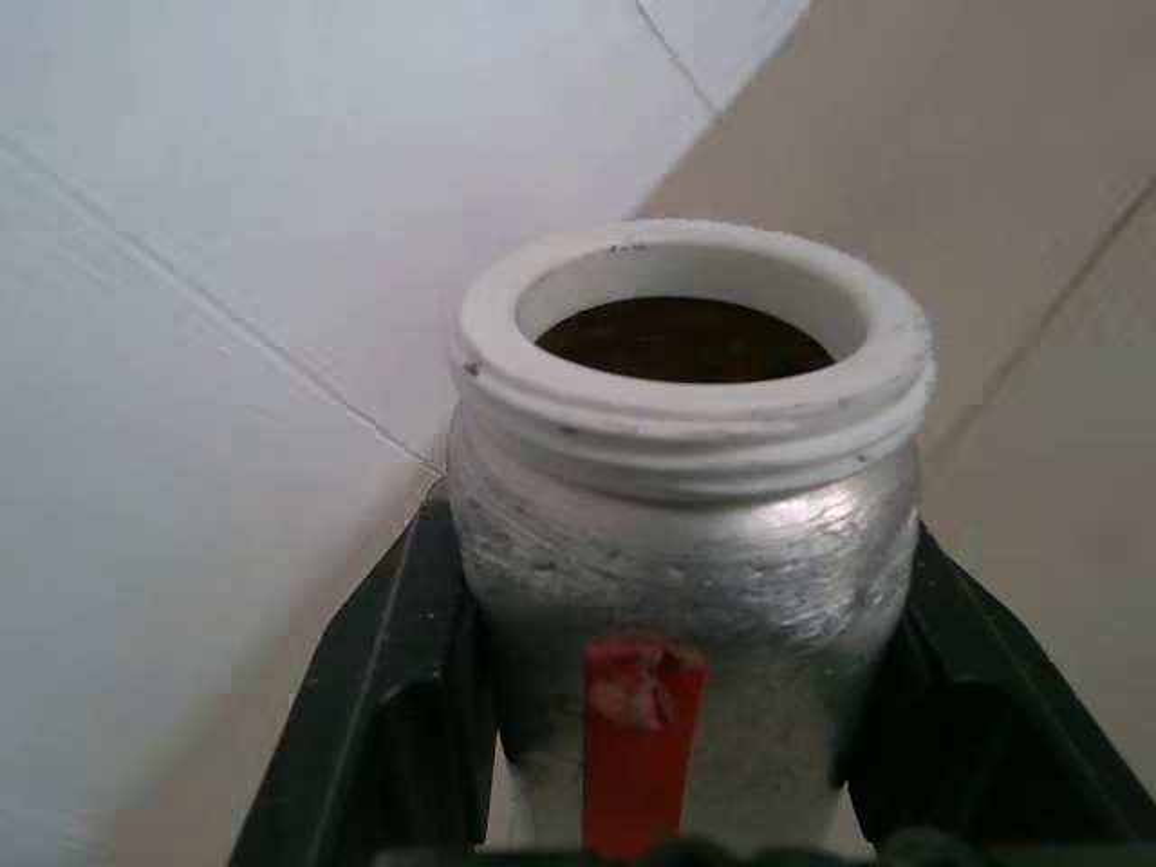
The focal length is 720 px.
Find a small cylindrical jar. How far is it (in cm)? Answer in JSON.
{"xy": [728, 519], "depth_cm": 5.4}
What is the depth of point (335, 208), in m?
0.542
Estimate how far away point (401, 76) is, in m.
0.536
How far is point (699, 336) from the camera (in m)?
0.073
